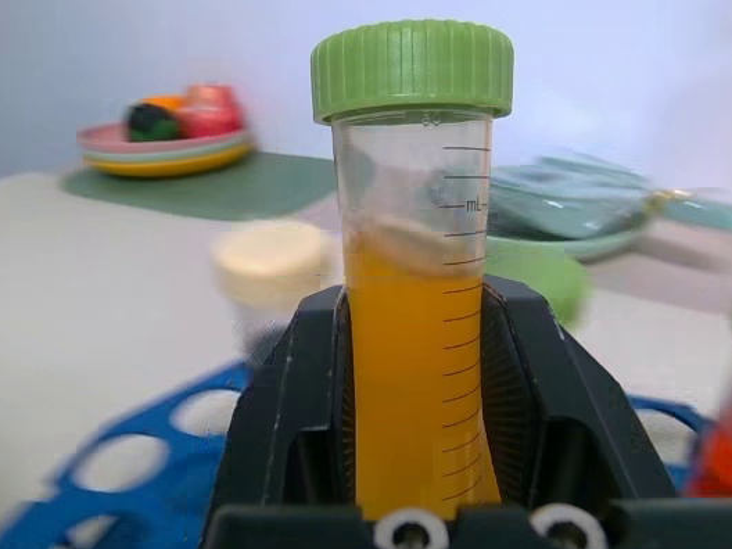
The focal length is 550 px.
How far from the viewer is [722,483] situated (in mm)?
151

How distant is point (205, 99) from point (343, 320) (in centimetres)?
64.6

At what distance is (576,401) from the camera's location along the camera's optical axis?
0.212 ft

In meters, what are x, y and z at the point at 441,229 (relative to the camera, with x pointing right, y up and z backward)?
(0.011, 0.007, -0.081)

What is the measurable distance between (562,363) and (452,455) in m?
0.032

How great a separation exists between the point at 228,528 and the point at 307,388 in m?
0.019

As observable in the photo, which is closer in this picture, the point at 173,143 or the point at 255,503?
the point at 255,503

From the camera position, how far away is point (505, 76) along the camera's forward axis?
0.080 meters

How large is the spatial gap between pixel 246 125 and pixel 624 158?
17.82 inches

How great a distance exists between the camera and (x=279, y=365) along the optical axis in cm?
7.4

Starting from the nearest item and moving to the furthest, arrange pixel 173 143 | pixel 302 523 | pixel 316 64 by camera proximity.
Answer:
pixel 302 523, pixel 316 64, pixel 173 143

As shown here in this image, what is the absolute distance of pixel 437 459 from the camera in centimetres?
9.2

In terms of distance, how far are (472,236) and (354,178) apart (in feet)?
0.066

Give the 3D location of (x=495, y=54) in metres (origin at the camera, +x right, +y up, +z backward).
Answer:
(0.018, 0.030, -0.077)

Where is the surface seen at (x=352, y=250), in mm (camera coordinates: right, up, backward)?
(-2, 4, -88)

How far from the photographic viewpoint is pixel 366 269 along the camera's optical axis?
0.283 ft

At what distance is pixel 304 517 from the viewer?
5.7 centimetres

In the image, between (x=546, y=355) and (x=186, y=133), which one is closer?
(x=546, y=355)

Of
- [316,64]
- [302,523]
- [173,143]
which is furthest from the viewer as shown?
[173,143]

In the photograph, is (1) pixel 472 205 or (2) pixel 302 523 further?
(1) pixel 472 205

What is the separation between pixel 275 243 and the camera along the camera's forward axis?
150mm

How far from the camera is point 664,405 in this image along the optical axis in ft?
0.642

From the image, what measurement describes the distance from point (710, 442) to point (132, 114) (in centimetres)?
64.4
